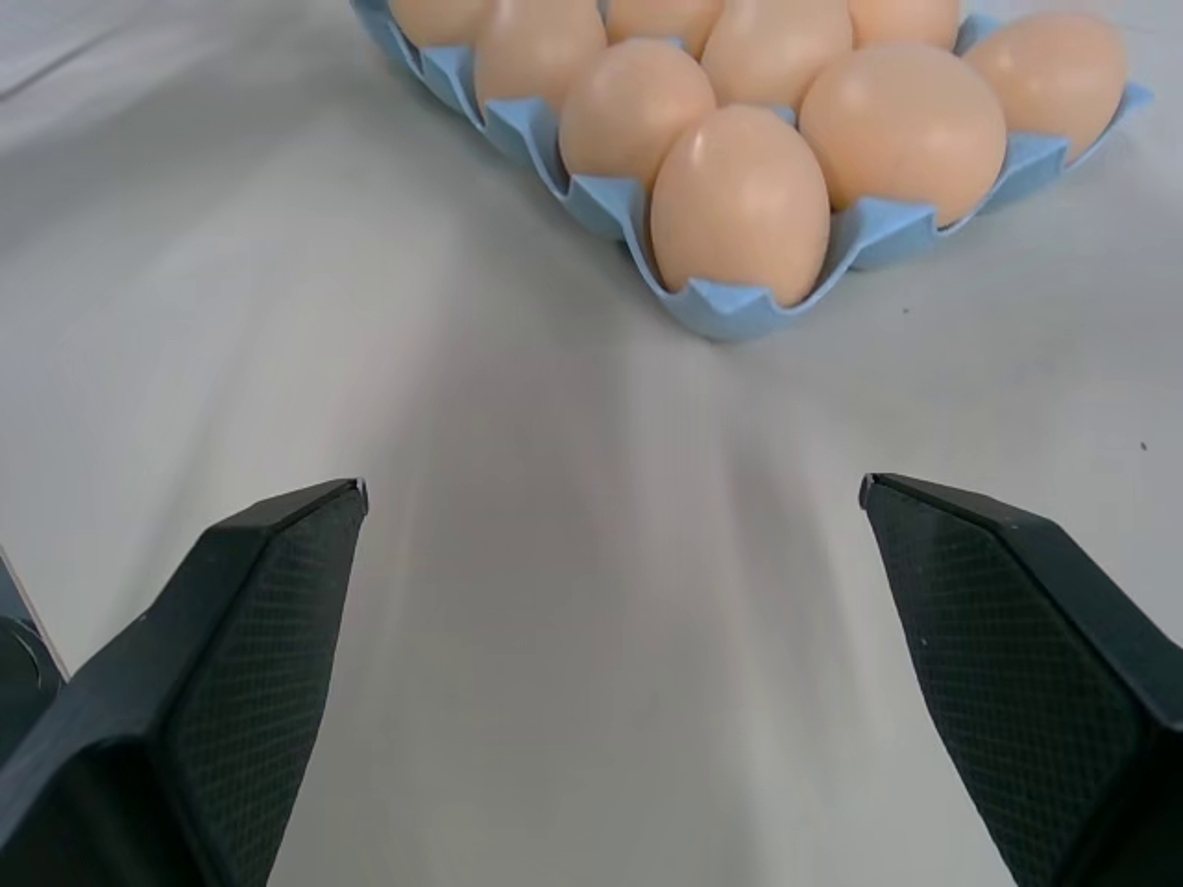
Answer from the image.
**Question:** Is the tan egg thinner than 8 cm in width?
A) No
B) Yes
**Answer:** B

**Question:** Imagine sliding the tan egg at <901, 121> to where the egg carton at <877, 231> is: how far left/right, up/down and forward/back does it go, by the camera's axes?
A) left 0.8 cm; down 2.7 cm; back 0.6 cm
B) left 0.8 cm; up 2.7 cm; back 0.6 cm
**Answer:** A

